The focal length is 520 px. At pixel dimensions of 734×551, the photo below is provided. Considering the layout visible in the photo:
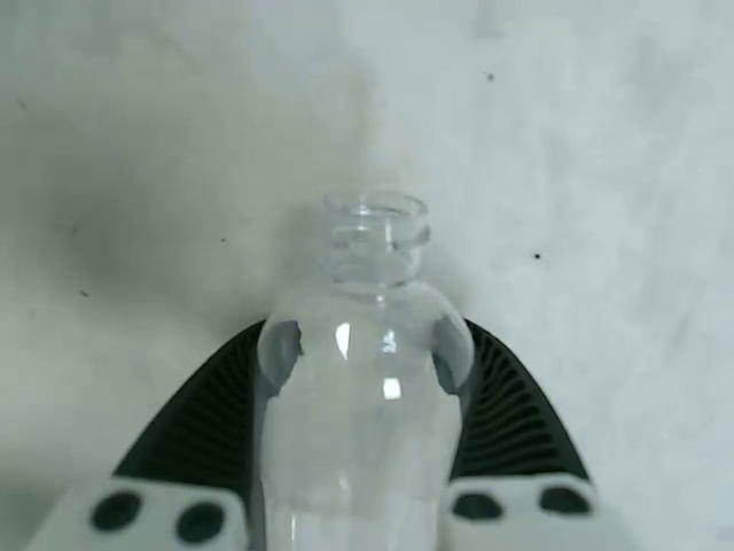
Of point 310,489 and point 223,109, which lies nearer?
point 223,109

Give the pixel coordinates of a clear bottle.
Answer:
(367, 402)

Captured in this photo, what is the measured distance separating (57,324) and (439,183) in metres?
0.10

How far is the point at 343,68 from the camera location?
0.10 metres

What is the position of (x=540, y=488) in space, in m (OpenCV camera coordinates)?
(0.025, 0.033, 0.080)

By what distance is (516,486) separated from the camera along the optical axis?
8.1 centimetres

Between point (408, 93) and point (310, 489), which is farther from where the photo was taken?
point (310, 489)

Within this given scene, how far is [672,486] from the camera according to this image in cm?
14.6

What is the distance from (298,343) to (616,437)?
8.9cm

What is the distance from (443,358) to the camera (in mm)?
120

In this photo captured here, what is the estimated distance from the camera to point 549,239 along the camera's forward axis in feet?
0.39

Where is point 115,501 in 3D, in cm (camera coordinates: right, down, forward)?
(-3.8, 3.2, 7.5)

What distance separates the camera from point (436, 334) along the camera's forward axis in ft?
0.41

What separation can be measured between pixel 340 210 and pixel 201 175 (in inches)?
1.23

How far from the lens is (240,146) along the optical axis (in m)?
0.11

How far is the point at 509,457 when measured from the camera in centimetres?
8.7

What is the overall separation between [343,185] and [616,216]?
6.1cm
